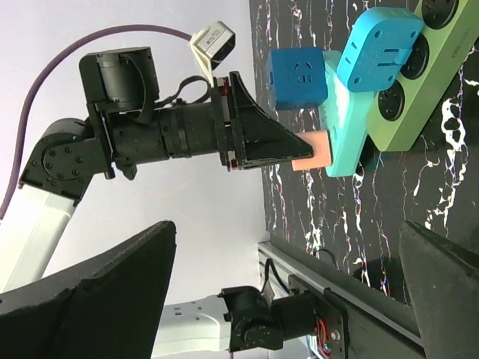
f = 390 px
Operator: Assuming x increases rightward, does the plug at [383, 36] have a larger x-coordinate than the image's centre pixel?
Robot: yes
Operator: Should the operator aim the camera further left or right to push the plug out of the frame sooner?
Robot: left
